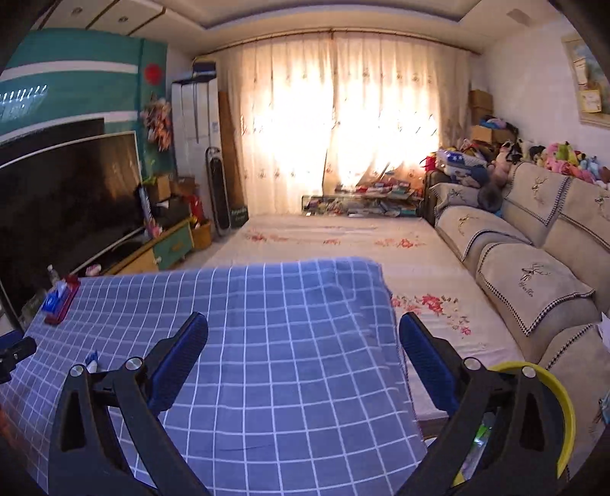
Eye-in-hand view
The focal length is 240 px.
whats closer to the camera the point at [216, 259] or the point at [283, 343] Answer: The point at [283, 343]
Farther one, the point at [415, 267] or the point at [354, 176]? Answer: The point at [354, 176]
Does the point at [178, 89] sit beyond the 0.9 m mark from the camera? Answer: Yes
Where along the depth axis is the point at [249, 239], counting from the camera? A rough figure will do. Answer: Around 1.9 m
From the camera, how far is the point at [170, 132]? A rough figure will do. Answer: Around 1.9 m
